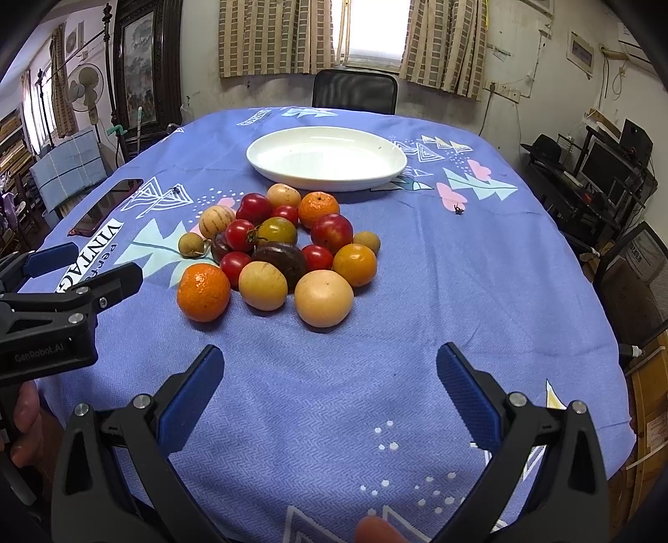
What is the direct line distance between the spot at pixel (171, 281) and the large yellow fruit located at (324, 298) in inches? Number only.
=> 6.0
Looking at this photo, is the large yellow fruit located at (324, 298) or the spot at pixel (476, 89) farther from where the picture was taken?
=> spot at pixel (476, 89)
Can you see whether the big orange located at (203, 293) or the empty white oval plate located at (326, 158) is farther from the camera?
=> empty white oval plate
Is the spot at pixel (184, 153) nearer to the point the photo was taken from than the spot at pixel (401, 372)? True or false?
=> false
